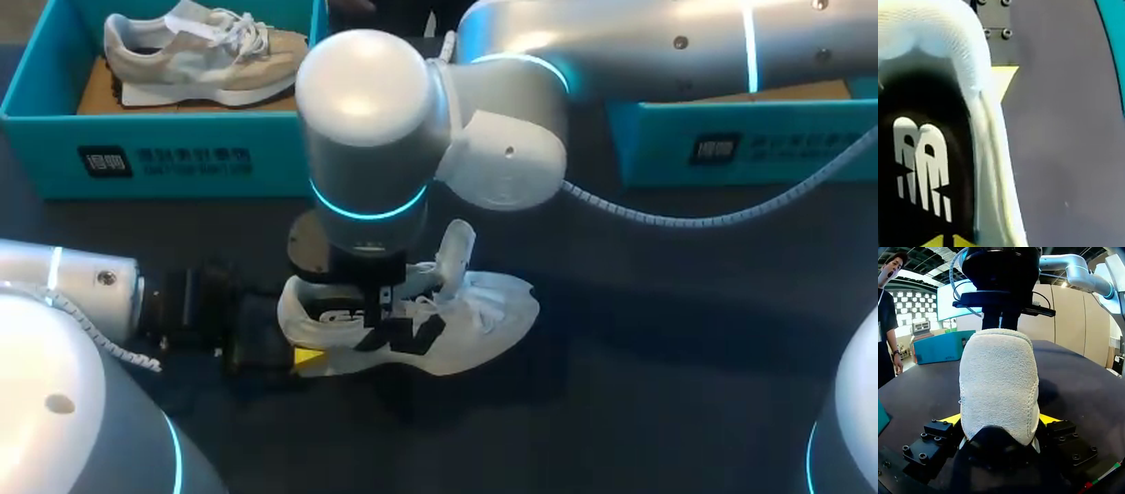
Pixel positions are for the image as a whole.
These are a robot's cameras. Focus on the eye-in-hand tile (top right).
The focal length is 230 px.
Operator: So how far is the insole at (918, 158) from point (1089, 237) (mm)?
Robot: 196 millimeters.
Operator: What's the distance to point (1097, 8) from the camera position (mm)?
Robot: 277 millimeters.
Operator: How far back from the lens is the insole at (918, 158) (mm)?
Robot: 113 millimeters.
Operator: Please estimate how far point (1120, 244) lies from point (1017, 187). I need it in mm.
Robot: 172 millimeters.
